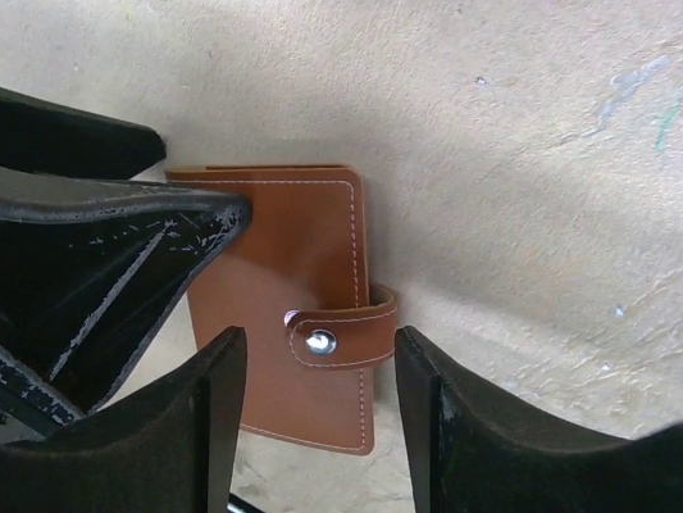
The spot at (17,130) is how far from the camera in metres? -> 0.145
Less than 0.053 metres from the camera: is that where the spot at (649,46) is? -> No
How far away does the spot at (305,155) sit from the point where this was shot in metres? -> 0.172
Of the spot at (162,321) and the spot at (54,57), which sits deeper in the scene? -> spot at (54,57)
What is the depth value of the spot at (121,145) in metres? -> 0.174
